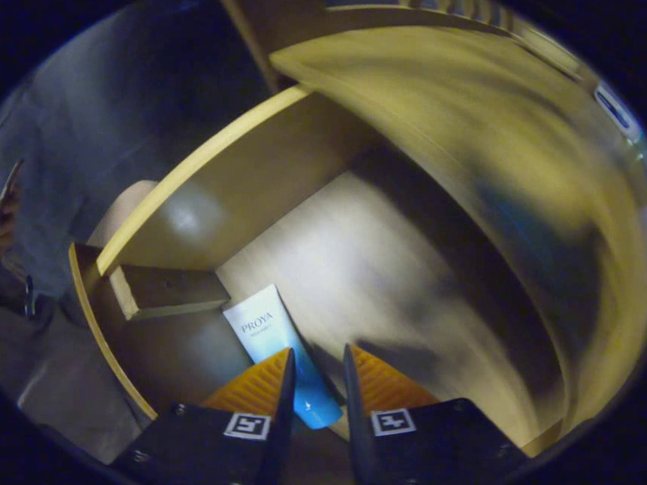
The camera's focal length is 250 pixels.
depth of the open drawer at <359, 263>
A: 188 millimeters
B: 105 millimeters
A

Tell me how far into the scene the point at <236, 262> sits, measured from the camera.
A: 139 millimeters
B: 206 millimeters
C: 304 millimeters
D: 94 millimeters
B

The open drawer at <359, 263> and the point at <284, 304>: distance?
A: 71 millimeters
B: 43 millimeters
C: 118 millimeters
A

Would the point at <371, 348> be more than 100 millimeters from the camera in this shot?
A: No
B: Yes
B

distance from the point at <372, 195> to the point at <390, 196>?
15 millimeters

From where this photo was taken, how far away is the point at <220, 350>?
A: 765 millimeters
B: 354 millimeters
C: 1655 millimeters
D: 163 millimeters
D

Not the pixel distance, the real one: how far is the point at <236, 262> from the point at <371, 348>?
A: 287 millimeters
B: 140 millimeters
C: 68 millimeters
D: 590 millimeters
B

